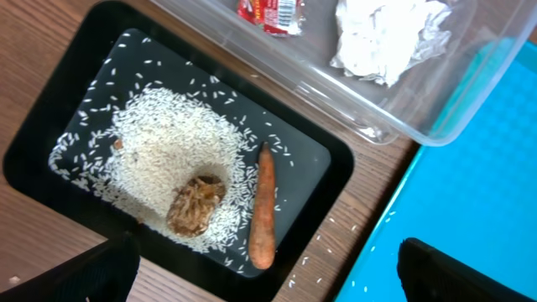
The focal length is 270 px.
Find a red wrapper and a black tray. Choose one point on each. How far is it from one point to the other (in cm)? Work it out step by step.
Red wrapper: pixel (273, 13), depth ≈ 26.5 cm
Black tray: pixel (112, 18), depth ≈ 25.2 cm
Difference in the image plane ≈ 15.0 cm
Depth difference = 26.5 - 25.2 = 1.3 cm
Straight-line distance = sqrt(difference in the image plane^2 + depth difference^2) = sqrt(15.0^2 + 1.3^2) = 15.1 cm
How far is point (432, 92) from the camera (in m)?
0.295
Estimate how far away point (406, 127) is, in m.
0.186
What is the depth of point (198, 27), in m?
0.266
